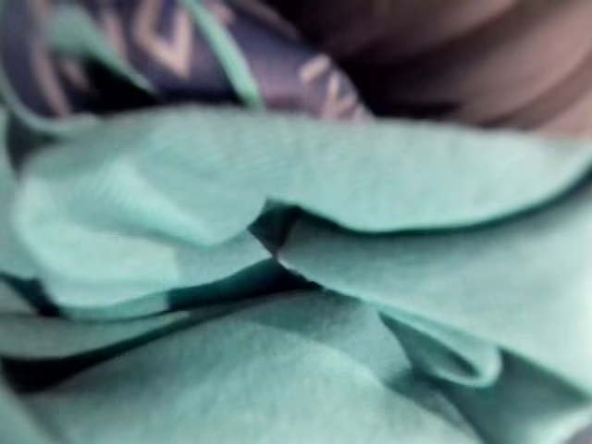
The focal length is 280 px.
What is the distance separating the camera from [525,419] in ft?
0.224

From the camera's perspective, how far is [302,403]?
0.204 feet

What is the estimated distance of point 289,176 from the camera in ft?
0.193

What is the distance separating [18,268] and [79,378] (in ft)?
0.097

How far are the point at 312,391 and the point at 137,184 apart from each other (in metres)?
0.059

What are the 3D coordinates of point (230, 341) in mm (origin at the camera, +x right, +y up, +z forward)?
(-18, -27, 68)

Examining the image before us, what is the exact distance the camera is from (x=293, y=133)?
55 mm

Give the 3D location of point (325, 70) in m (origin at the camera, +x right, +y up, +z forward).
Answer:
(0.005, 0.035, 0.061)

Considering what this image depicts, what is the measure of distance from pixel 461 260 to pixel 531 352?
24 millimetres

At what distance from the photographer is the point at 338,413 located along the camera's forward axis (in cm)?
6.3

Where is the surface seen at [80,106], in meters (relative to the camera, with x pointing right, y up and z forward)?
(-0.049, 0.027, 0.061)

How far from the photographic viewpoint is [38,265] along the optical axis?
62 millimetres

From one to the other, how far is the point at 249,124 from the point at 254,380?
5.6cm

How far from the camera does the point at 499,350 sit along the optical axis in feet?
0.216

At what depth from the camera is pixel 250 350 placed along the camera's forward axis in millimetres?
68

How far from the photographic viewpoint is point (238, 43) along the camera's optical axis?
5.6 centimetres

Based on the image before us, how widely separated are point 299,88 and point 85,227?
5.5 centimetres
